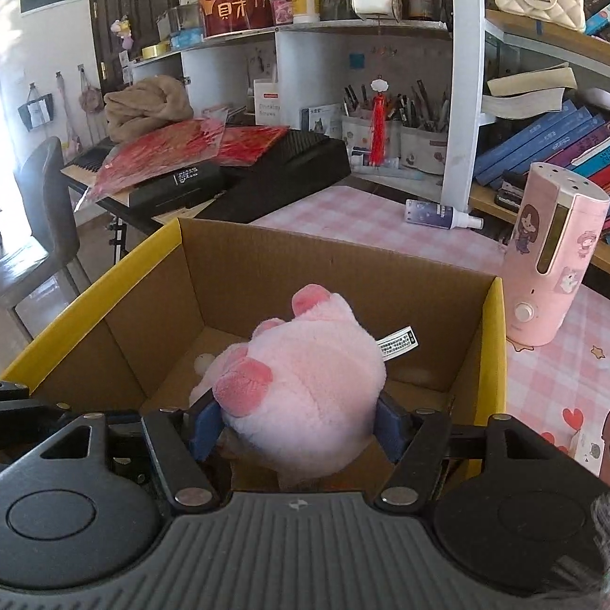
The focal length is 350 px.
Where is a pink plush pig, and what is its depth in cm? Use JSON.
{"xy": [304, 375], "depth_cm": 11.6}
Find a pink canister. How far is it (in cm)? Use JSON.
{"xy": [553, 253], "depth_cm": 22.5}
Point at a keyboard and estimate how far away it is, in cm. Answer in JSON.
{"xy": [262, 164], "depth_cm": 55.0}
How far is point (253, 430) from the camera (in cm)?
10.9
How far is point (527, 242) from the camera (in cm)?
24.8
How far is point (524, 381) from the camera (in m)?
0.261
